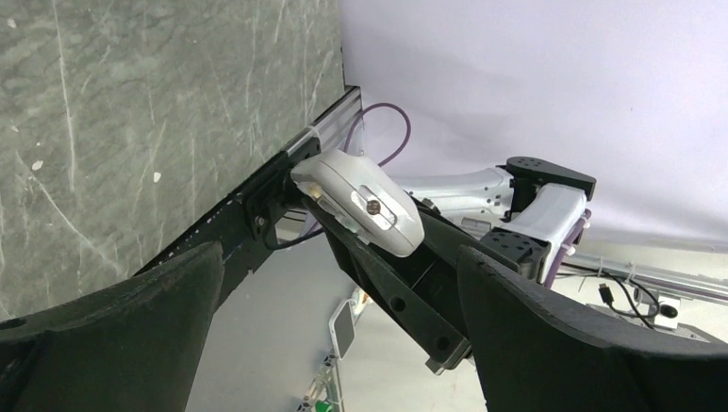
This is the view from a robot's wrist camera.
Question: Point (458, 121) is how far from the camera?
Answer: Depth: 75.8 cm.

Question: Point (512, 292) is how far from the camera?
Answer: Depth: 9.8 cm.

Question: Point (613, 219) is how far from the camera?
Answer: Depth: 80.7 cm.

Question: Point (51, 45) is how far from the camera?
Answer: Depth: 28.2 cm.

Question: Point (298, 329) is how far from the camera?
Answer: Depth: 73.8 cm.

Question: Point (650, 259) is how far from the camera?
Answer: Depth: 83.0 cm.

